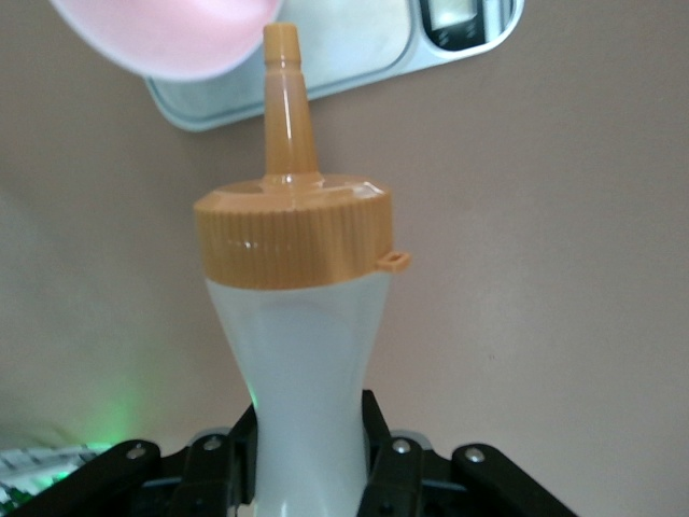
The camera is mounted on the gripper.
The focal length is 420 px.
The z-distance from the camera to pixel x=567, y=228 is 31.1cm.
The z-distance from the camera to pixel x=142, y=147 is 28.2cm.
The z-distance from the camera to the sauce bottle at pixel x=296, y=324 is 9.4cm.
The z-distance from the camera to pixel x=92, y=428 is 47.7cm.
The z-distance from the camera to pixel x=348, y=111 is 26.5cm.
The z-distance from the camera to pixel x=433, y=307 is 35.9cm.
